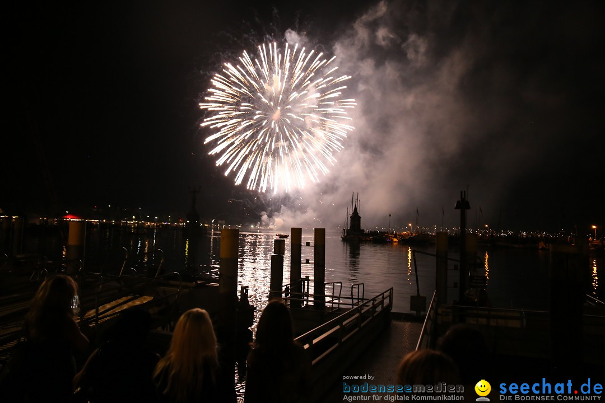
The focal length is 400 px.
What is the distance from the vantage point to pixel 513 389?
944 cm

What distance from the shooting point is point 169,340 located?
372 inches

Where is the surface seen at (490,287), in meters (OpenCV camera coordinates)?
(22.55, 10.38, 47.59)

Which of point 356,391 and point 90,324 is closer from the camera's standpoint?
point 356,391

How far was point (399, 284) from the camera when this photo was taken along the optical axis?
157ft

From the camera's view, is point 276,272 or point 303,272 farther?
point 303,272

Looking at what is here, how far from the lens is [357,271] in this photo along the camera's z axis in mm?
61250

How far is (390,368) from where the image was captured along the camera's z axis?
1001 centimetres

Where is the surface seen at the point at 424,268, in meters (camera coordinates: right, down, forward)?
(21.15, 11.72, 68.88)

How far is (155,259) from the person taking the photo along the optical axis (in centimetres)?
6662

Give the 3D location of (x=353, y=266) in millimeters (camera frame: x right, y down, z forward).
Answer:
(8905, 11463, 69688)

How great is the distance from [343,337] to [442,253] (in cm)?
1333

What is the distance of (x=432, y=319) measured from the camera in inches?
466

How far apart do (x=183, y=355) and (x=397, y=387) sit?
1841 millimetres

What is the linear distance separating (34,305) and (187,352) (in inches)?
72.9

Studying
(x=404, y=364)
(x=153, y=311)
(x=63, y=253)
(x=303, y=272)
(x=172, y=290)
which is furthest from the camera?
(x=63, y=253)

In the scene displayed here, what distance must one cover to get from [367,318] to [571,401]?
624cm

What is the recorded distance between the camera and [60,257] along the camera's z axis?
60219 millimetres

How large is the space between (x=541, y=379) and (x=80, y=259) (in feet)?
54.5

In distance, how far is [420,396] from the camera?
281cm

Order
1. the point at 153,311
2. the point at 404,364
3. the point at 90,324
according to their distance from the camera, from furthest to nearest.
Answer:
the point at 153,311
the point at 90,324
the point at 404,364

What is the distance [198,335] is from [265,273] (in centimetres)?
4713

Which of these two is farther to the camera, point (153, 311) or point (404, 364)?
point (153, 311)
